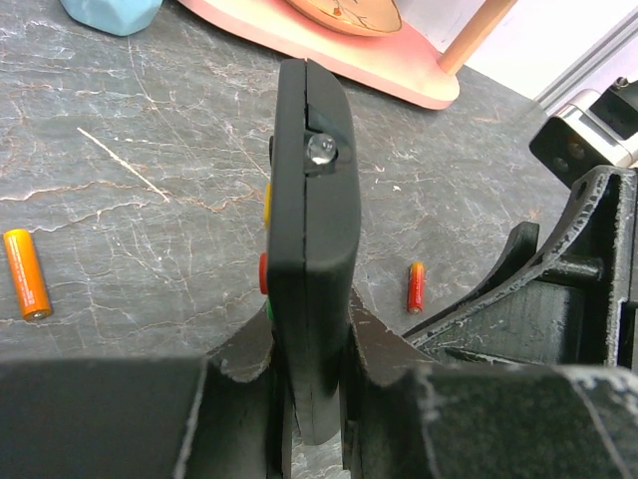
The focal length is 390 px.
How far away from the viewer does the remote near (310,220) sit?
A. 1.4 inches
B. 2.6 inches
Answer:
B
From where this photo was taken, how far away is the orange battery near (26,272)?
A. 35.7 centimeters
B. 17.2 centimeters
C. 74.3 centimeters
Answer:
B
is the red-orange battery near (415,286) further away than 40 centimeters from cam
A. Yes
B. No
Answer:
B
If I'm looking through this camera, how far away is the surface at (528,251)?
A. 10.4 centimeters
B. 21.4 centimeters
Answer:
B
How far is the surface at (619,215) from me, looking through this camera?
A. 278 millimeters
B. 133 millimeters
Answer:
B
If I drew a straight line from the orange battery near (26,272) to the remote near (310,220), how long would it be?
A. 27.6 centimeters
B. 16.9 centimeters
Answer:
B
